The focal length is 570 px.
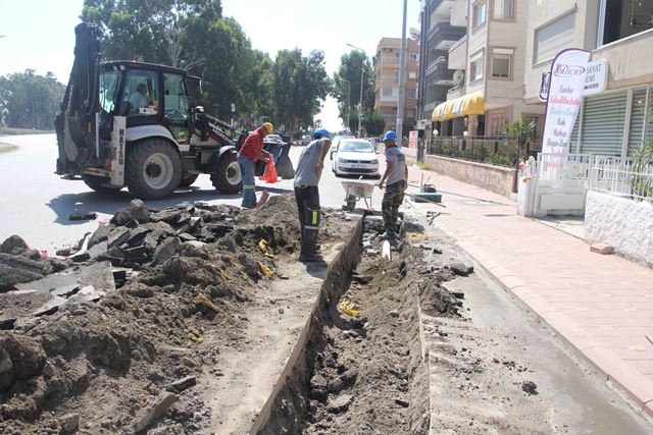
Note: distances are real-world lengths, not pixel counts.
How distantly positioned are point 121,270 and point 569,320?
450cm

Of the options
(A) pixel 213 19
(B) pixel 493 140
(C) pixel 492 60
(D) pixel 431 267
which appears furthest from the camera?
(A) pixel 213 19

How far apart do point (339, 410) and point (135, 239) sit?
384 centimetres

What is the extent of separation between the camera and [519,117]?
2898cm

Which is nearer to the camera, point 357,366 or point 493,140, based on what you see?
point 357,366

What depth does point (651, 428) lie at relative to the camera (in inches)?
148

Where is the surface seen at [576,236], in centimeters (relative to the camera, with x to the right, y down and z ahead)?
(451, 35, 1030)

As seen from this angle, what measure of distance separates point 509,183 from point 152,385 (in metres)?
15.2

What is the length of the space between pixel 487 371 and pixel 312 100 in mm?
76970

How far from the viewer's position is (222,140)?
15062mm

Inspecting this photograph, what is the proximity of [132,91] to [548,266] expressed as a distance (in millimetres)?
9592

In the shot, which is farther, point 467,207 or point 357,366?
point 467,207

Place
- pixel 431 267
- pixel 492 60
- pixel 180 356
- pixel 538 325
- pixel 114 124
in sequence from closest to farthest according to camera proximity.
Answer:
pixel 180 356 → pixel 538 325 → pixel 431 267 → pixel 114 124 → pixel 492 60

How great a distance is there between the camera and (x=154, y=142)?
12922 mm

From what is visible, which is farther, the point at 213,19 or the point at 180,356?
the point at 213,19

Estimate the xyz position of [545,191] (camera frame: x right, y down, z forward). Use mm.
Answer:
(4854, -588, 12680)

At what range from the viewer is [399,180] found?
10508 mm

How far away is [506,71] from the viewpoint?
3072cm

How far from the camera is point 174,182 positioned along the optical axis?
13.4 m

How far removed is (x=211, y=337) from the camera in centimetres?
467

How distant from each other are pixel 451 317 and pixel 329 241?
3405mm

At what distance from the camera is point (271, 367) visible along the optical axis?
416 centimetres

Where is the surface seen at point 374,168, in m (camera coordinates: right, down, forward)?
(1.97, -1.99, 23.28)
